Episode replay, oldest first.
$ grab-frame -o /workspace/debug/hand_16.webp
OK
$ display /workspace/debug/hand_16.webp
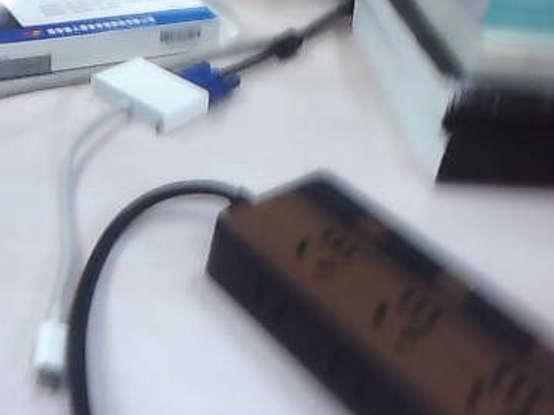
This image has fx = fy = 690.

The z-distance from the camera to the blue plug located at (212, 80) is 0.429 meters.
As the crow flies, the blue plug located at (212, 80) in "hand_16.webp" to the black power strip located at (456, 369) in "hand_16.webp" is 0.245 meters.
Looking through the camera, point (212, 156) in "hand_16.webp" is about 0.386 meters away.
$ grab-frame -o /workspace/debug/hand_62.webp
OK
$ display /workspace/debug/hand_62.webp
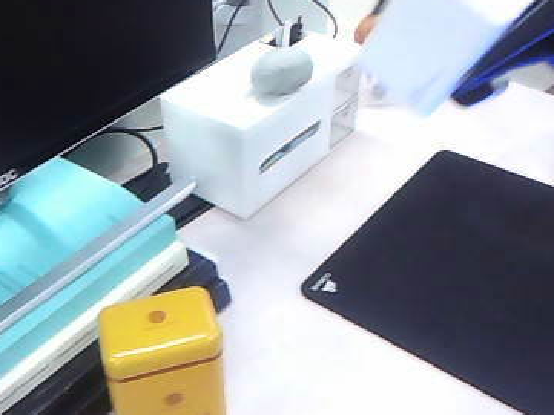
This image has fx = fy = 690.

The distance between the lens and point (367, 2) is 3.367 meters.
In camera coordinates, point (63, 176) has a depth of 0.685 meters.
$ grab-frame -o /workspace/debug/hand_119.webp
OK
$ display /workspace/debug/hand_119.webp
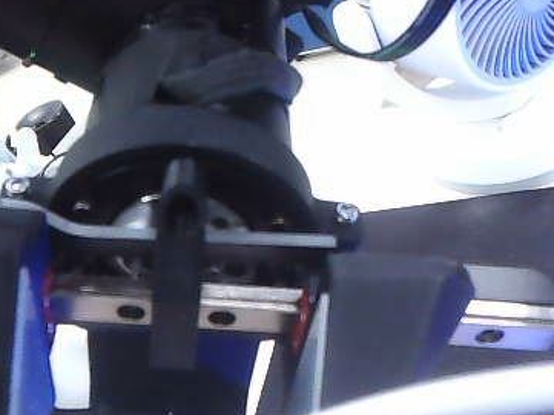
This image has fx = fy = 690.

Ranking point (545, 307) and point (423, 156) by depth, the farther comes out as point (423, 156).
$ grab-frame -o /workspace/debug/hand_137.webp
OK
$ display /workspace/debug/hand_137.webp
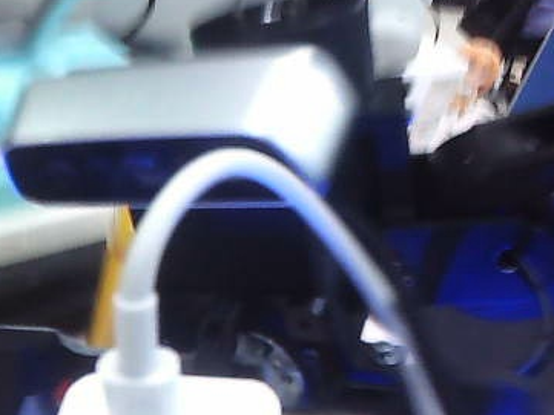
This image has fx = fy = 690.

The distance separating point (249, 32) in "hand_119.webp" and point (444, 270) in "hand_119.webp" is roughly 0.090 meters.
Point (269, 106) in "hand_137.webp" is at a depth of 0.140 meters.
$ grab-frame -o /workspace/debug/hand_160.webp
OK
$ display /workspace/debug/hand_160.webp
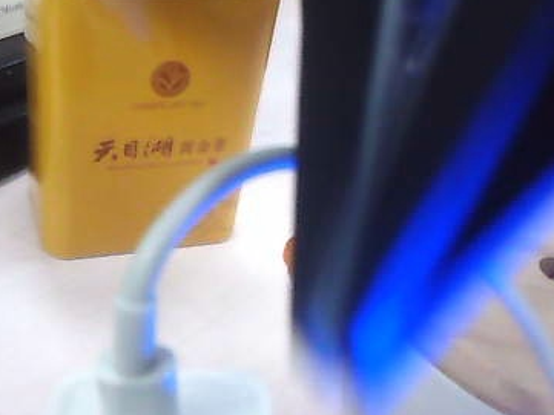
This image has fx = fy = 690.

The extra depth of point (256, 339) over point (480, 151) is 0.196 meters.
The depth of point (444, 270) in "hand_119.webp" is 0.133 meters.
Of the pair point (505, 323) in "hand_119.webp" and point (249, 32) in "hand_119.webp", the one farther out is point (249, 32) in "hand_119.webp".
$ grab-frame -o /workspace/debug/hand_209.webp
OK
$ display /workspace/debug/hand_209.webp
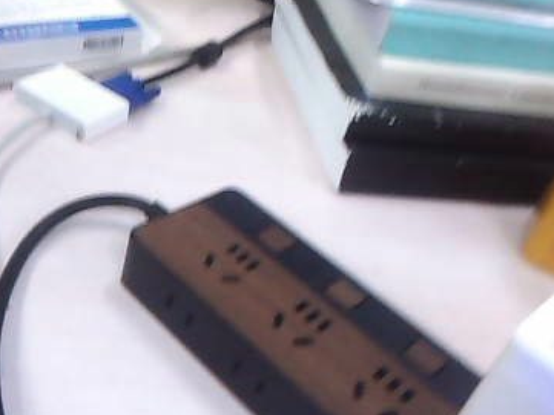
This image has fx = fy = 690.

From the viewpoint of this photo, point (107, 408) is 0.275 meters away.
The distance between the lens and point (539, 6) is 0.458 meters.
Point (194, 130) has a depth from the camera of 0.446 meters.
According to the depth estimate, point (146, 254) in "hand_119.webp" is 0.146 meters from the camera.
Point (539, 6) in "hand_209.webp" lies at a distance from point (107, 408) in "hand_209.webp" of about 0.363 meters.
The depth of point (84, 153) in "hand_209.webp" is 0.399 meters.
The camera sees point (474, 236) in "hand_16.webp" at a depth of 0.368 meters.
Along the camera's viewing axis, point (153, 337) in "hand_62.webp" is 0.479 meters out.
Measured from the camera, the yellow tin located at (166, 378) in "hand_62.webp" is 0.487 meters away.
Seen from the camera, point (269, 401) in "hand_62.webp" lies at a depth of 0.600 meters.
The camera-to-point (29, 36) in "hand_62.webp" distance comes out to 0.505 meters.
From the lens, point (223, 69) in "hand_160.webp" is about 0.251 meters away.
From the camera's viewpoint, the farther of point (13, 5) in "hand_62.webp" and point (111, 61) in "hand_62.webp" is point (111, 61) in "hand_62.webp".
